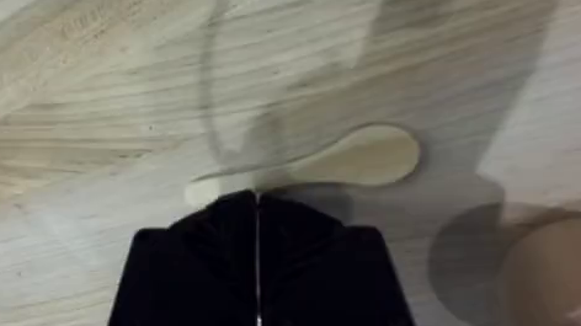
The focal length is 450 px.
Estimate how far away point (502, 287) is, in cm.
17.2
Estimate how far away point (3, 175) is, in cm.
27.3
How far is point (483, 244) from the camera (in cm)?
18.3
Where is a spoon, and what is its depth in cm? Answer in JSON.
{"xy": [364, 159], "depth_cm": 19.0}
